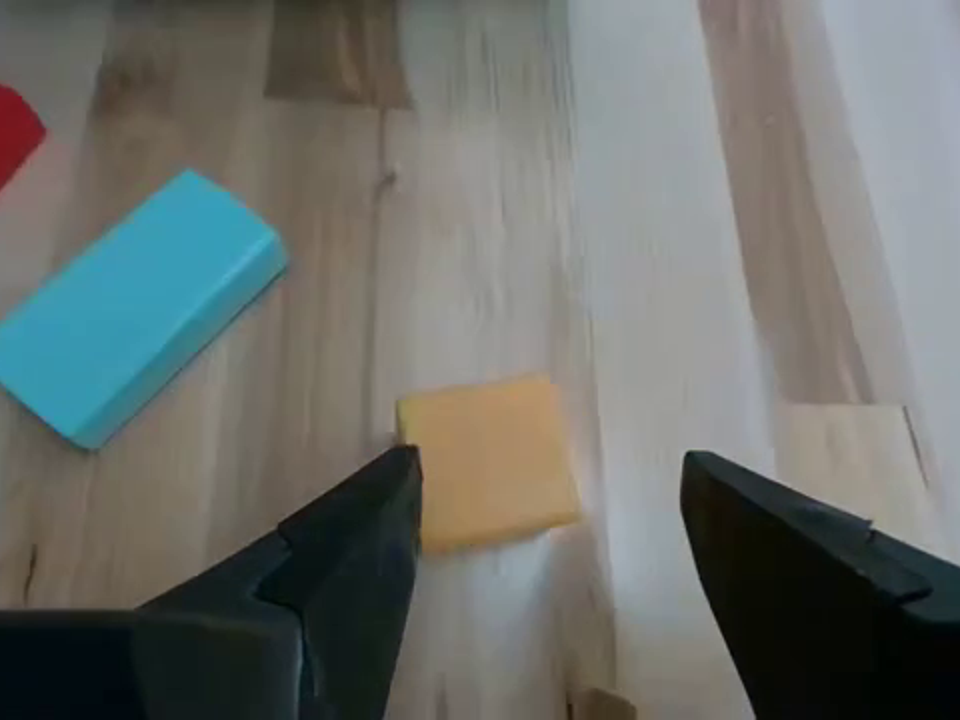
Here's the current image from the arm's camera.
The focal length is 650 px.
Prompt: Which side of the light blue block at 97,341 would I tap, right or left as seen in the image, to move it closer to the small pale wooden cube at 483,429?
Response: Left.

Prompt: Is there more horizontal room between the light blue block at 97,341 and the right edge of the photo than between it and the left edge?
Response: Yes.

